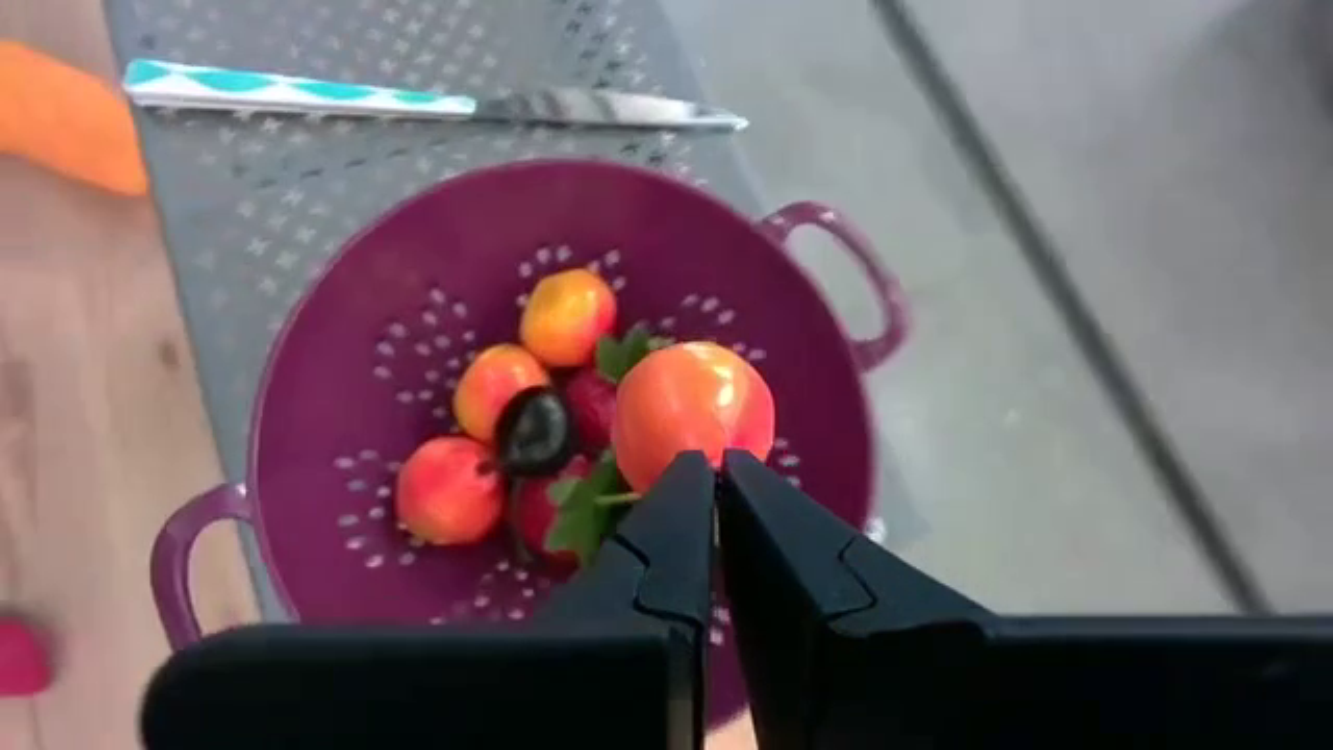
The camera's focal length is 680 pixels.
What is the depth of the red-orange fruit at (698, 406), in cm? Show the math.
Actual size ~ 3.2 cm
Edge pixels: (610, 431), (768, 387)
Apparent size = sqrt((768 - 610)**2 + (431 - 387)**2) = 164 px
Depth = focal length * actual size / apparent size = 680 * 3.2 / 164 = 13.3 cm
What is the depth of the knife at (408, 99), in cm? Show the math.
Actual size ~ 23.1 cm
Edge pixels: (123, 82), (747, 121)
Apparent size = sqrt((747 - 123)**2 + (121 - 82)**2) = 625 px
Depth = focal length * actual size / apparent size = 680 * 23.1 / 625 = 25.1 cm
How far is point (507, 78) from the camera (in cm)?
27.6
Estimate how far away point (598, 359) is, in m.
0.200
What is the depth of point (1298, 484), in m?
1.446
